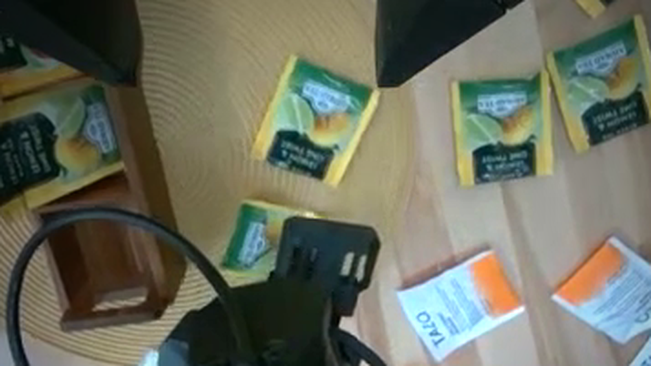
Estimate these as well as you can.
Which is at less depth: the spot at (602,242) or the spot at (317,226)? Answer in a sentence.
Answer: In the comparison between the spot at (602,242) and the spot at (317,226), the closer to the camera is the spot at (317,226).
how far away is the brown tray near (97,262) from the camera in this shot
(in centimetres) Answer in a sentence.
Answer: From the viewpoint of this photo, the brown tray near (97,262) is 40.4 cm away.
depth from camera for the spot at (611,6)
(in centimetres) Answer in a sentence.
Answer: The picture puts the spot at (611,6) at a depth of 38.3 cm.
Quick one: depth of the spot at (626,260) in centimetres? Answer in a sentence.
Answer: In camera coordinates, the spot at (626,260) has a depth of 44.9 cm.
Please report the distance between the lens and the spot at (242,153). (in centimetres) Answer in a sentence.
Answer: The spot at (242,153) has a depth from the camera of 41.4 cm.
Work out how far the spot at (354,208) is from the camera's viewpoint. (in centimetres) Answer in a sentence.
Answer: Relative to the camera, the spot at (354,208) sits at a depth of 43.2 cm.
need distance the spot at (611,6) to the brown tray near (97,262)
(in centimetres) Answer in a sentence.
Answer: The real-world distance between the spot at (611,6) and the brown tray near (97,262) is approximately 38.1 cm.
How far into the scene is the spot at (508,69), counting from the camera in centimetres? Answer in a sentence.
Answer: From the viewpoint of this photo, the spot at (508,69) is 39.7 cm away.
